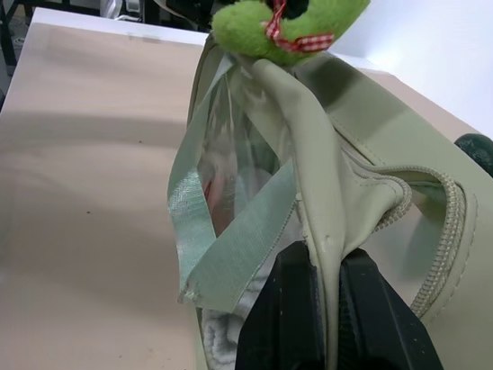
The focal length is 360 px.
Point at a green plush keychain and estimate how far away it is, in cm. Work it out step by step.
Position in the image: (284, 31)
Edge pixels: (213, 32), (343, 32)
Size in pixels = 343 - 213 = 130 px
Real size ≈ 5.5 cm
Depth = focal length · real size / size in pixels = 360 · 5.5 / 130 = 15.2 cm
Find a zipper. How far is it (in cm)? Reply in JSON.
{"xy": [415, 175], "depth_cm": 10.7}
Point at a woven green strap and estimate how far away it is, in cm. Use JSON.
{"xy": [219, 267], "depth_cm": 12.9}
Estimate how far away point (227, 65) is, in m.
0.185
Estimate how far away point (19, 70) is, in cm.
43.1
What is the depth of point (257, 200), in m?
0.122
